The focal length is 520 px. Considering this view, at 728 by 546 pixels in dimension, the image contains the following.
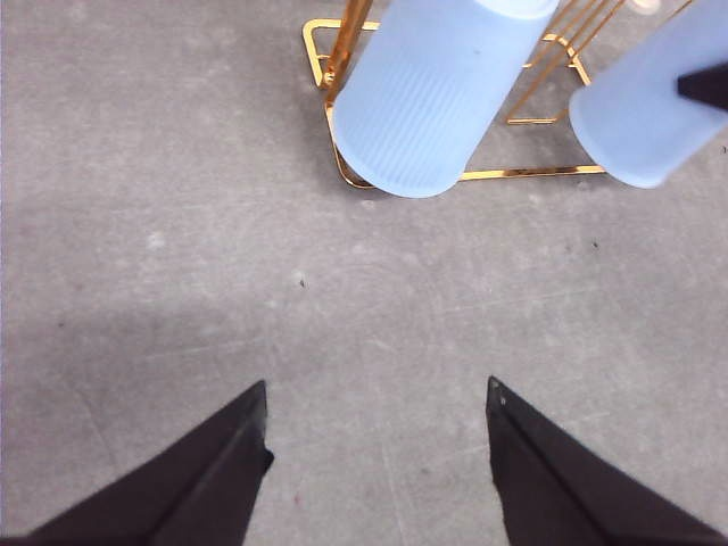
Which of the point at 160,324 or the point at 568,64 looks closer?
the point at 160,324

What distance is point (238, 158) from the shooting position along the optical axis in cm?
31.1

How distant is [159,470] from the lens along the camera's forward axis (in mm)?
85

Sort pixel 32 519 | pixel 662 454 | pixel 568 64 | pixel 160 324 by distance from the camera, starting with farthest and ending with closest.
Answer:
pixel 568 64
pixel 662 454
pixel 160 324
pixel 32 519

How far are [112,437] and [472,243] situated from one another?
232 mm

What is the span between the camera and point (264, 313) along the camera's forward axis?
0.927ft

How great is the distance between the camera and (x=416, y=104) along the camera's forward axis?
9.40 inches

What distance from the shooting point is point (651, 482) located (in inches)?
12.59

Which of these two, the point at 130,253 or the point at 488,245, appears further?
the point at 488,245

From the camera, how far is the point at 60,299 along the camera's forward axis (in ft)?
0.830

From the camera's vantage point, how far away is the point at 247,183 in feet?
1.006

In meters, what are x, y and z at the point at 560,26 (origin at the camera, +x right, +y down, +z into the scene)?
(0.158, -0.214, 0.453)

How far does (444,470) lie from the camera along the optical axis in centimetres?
28.3

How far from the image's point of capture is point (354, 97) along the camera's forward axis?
26.8 cm

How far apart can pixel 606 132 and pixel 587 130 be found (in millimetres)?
14

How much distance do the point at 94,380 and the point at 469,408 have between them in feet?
0.644

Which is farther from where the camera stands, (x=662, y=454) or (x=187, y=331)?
(x=662, y=454)

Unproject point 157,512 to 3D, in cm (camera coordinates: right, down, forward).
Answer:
(-3.1, 3.4, 7.4)

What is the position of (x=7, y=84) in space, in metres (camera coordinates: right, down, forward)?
(-0.203, -0.103, 0.282)

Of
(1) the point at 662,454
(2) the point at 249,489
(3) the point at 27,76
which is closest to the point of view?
(2) the point at 249,489

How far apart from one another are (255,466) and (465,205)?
271 millimetres

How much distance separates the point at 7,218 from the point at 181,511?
246mm

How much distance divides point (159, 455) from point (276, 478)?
18.0 cm
